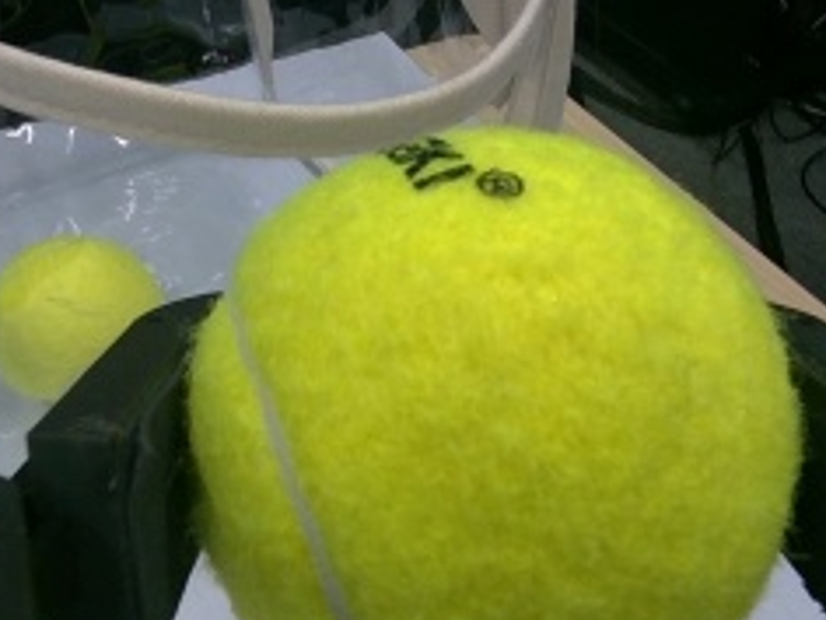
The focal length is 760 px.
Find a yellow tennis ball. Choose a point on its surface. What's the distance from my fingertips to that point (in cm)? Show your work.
Where the fingertips would meet: pixel (468, 344), depth ≈ 11.2 cm
Yellow tennis ball: pixel (495, 411), depth ≈ 6.1 cm
Ahead = object depth − fingertip depth = 6.1 − 11.2 = -5.1 cm
Right of the fingertips ≈ -0.2 cm
Down from the fingertips ≈ 0.2 cm
Distance = √(ahead² + right² + down²) = √((-5.1)² + (-0.2)² + 0.2²) = 5.1 cm
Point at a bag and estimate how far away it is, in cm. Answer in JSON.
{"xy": [78, 96], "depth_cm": 11.8}
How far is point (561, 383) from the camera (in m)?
0.061
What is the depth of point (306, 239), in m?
0.072
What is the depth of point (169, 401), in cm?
7.6
